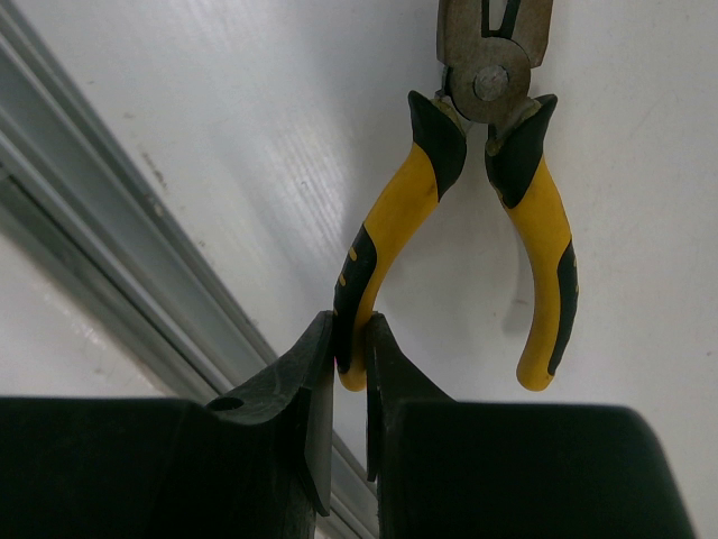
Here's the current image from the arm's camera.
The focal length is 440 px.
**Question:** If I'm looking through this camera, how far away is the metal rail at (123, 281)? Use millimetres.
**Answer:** Estimated at 182 millimetres.

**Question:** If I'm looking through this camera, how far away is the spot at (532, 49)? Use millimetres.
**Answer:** Estimated at 93 millimetres.

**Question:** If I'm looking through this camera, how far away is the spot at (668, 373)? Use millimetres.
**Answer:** Estimated at 188 millimetres.

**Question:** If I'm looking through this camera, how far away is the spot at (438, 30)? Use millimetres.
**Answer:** Estimated at 94 millimetres.

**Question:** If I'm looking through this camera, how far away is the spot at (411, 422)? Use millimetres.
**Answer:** Estimated at 38 millimetres.

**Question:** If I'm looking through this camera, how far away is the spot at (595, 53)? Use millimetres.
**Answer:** Estimated at 113 millimetres.

